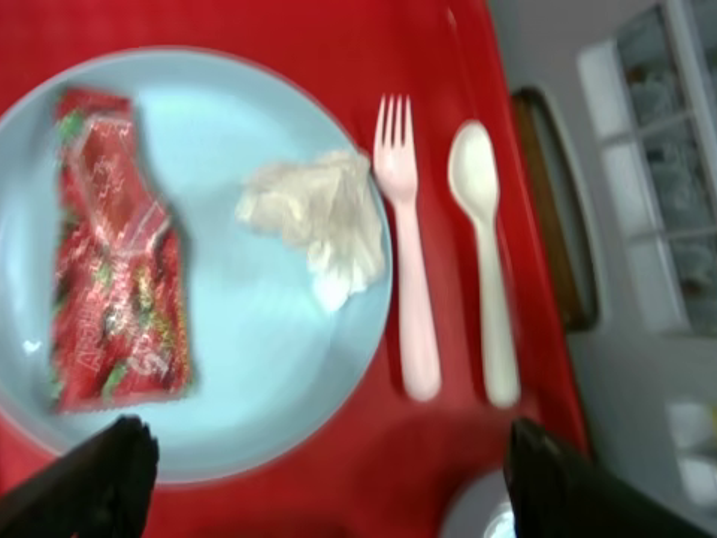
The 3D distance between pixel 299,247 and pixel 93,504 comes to 134 millimeters.
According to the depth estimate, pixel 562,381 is 284 millimeters from the camera.
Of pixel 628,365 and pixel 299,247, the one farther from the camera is pixel 628,365.
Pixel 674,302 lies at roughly 249 millimeters from the camera.
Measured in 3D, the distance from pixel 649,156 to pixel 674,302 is 74 millimeters.
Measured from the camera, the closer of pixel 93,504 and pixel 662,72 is pixel 93,504.
